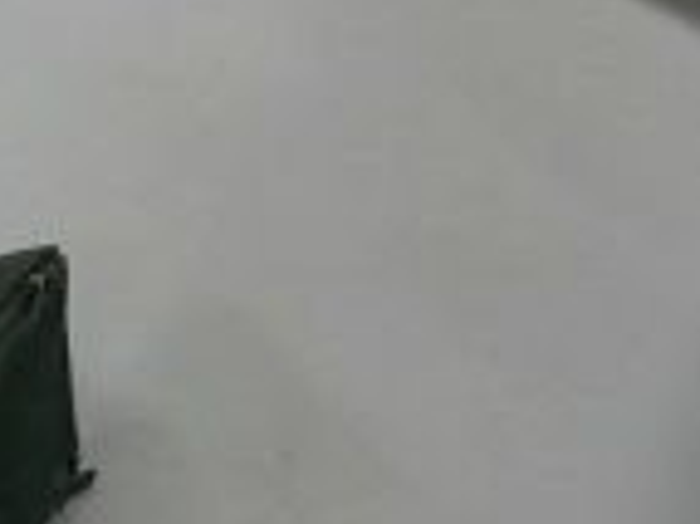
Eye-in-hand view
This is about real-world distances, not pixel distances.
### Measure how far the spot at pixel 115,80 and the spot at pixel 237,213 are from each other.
2.5 cm

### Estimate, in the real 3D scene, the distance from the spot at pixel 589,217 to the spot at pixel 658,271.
1.0 cm

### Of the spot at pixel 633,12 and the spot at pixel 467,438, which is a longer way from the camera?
The spot at pixel 633,12

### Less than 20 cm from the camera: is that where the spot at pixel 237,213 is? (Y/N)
Y

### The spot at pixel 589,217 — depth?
12.3 cm

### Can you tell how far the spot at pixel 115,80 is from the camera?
13.2 cm

